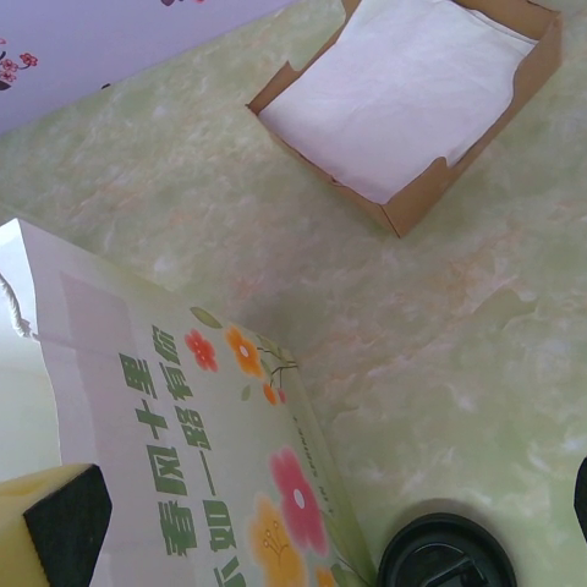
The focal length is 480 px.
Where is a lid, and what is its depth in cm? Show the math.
Position in the image: (445, 555)
Endpoints: (384, 550), (504, 550)
Span in the image = 504 - 384 = 120 px
Physical span ≈ 7.9 cm
Depth = focal length · physical span / span in the image = 480 · 7.9 / 120 = 31.6 cm
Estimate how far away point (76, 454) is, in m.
0.155
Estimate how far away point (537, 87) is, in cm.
40.5
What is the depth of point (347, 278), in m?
0.428
